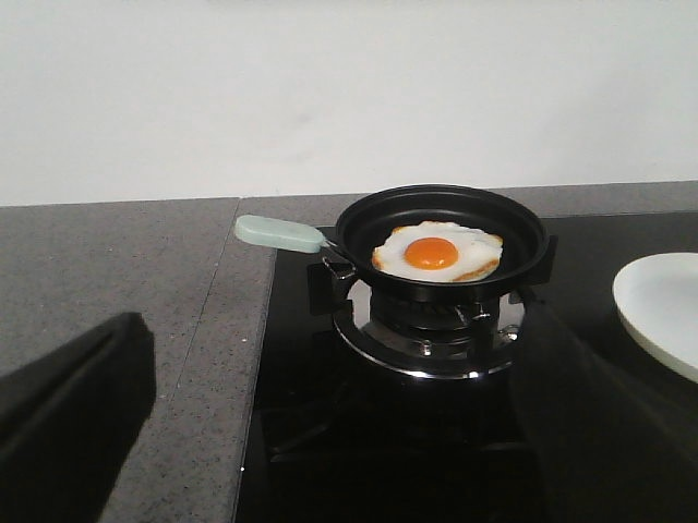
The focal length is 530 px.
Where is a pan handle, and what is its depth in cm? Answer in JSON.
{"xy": [278, 232], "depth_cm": 37.8}
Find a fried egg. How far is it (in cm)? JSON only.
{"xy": [437, 253], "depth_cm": 41.5}
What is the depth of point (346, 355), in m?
0.43
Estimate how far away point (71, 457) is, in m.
0.07
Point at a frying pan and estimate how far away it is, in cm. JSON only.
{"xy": [365, 236], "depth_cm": 46.7}
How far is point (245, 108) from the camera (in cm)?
65.3
